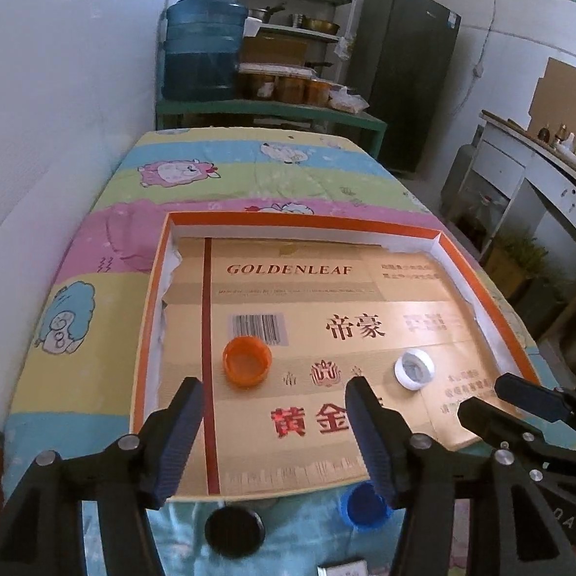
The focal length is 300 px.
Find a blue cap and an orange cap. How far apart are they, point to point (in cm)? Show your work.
Blue cap: pixel (365, 506), depth ≈ 13.6 cm
Orange cap: pixel (245, 361), depth ≈ 18.9 cm
Offset across the image ≈ 10.3 cm
Depth offset = 18.9 - 13.6 = 5.3 cm
Total distance = sqrt(offset across the image^2 + depth offset^2) = sqrt(10.3^2 + 5.3^2) = 11.6 cm
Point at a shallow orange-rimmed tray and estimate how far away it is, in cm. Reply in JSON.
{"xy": [149, 334], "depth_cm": 17.6}
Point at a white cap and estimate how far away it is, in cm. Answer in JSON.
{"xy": [413, 368], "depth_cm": 20.0}
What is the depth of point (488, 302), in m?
0.245
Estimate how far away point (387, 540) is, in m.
0.125
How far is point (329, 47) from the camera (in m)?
1.492
